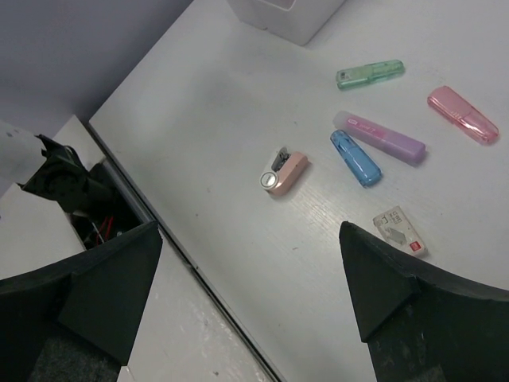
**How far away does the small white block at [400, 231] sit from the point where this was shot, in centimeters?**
31.9 cm.

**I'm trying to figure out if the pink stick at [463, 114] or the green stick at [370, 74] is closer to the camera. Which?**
The pink stick.

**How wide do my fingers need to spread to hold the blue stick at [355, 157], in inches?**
1.0 in.

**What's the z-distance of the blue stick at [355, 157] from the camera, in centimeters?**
37.2 cm.

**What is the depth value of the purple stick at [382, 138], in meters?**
0.364 m.

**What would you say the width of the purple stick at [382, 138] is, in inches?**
1.0 in.

